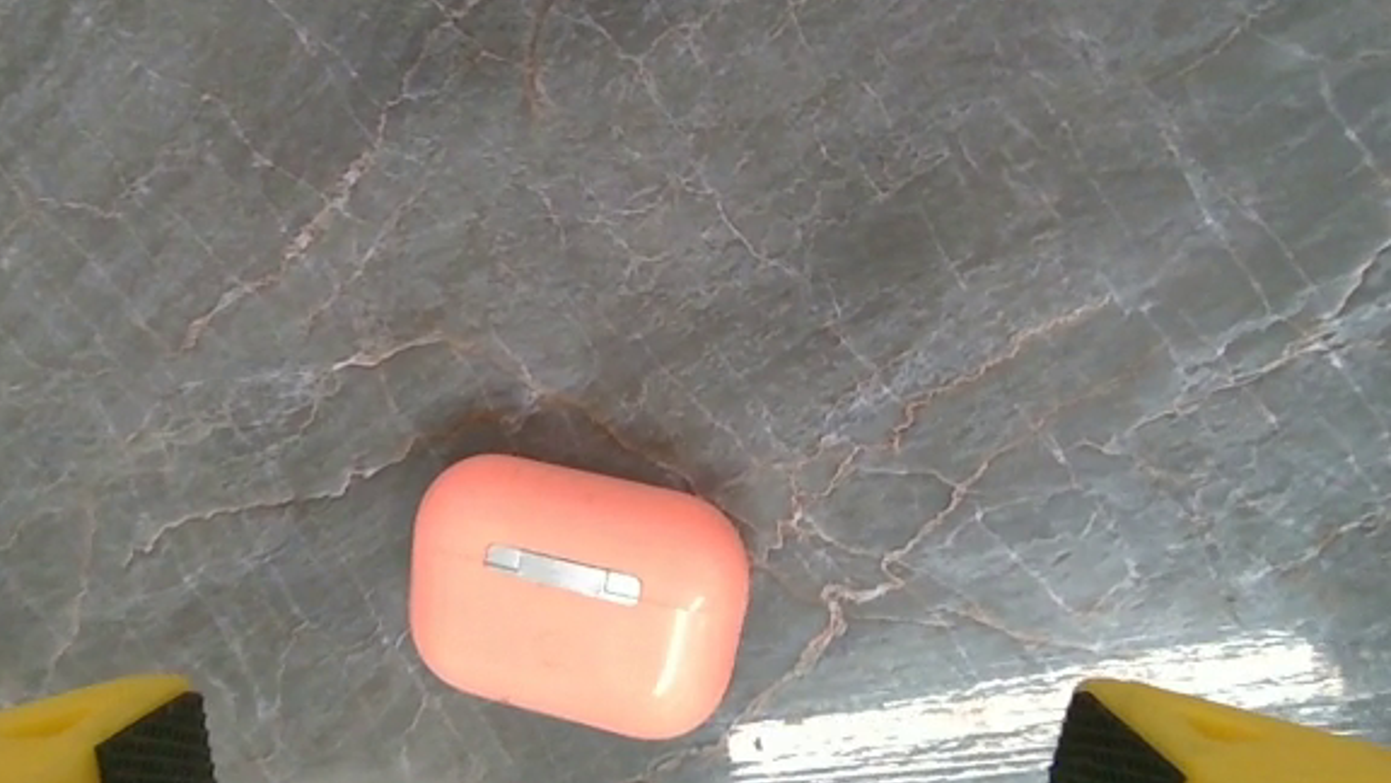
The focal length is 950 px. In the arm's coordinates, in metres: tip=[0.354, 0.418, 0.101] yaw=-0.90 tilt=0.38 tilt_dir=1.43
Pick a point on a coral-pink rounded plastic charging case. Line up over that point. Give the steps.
Coral-pink rounded plastic charging case: at (575, 595)
Where the gripper would land: (749, 486)
Error right in the image: about -0.025 m
Error up in the image: about -0.015 m
Image right, in the arm's axes = (cos(yaw), sin(yaw)) = (cos(-0.90), sin(-0.90)) = (0.622, -0.783)
Image up, in the arm's axes = (-sin(yaw), cos(yaw)) = (0.783, 0.622)
Move = error right * image right + error up * image up = -0.025 * (0.622, -0.783) + (-0.015) * (0.783, 0.622) = (-0.027, 0.010) m
Goal = tip + move = (0.354, 0.418) + (-0.027, 0.010) = (0.327, 0.428) m
Distance to move = sqrt((-0.027)^2 + 0.010^2) = 0.029 m
Lined up to begin with (within 0.02 m)? 0.029 >= 0.02, so no
